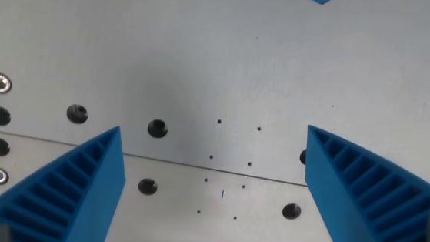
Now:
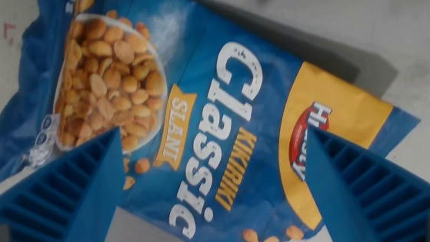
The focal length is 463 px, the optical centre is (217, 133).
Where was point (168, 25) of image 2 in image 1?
out of view
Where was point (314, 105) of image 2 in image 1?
out of view
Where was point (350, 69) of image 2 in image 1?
out of view
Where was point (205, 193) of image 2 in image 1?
out of view
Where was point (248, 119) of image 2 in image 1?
out of view
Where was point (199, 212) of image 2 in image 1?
out of view
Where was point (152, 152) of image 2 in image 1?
out of view
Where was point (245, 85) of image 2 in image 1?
out of view
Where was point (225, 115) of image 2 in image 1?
out of view
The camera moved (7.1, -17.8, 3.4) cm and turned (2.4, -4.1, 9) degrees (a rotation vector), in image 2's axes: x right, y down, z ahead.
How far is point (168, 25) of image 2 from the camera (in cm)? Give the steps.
Match in image 1: out of view, so can't triangulate
Depth ≈ 26.0 cm
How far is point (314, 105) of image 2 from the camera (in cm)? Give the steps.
Match in image 1: out of view, so can't triangulate
Depth ≈ 26.2 cm
